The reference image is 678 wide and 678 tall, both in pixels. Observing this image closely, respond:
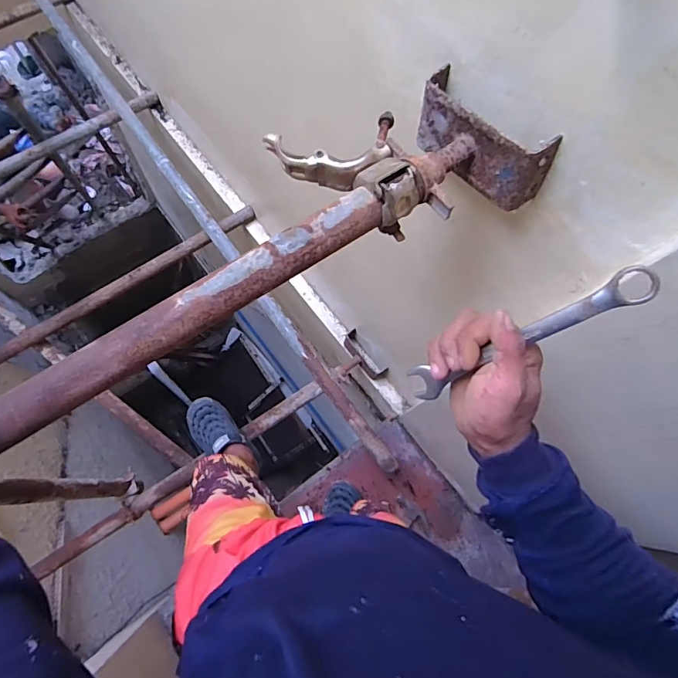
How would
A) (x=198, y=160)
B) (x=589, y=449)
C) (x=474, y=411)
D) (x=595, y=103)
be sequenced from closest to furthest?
(x=474, y=411) → (x=595, y=103) → (x=589, y=449) → (x=198, y=160)

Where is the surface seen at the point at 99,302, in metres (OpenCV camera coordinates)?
(-0.813, -0.124, 1.460)

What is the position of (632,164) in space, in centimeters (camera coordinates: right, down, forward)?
(27.2, -16.5, 45.6)

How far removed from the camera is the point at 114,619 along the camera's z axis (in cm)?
193.5

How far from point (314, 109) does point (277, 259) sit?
52.5 cm

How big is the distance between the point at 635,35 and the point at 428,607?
0.469m

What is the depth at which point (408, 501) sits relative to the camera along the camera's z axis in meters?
1.447

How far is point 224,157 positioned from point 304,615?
1575 millimetres

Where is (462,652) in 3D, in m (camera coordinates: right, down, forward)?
(0.073, 0.192, 0.291)

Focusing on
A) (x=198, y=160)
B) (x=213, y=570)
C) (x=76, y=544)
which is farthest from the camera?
(x=198, y=160)

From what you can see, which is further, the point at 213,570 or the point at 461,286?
the point at 461,286

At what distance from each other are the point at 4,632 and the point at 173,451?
1.124 metres

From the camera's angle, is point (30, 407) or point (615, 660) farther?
point (30, 407)

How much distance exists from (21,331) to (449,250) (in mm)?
1416

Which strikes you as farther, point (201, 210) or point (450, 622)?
point (201, 210)

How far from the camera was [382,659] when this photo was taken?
11.45 inches

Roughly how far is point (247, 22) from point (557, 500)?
97.8cm

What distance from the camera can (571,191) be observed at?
527 mm

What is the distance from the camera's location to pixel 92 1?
170.8 cm

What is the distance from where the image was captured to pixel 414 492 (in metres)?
1.463

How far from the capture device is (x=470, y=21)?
0.491 meters

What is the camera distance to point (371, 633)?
12.29 inches

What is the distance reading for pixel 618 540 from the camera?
15.91 inches
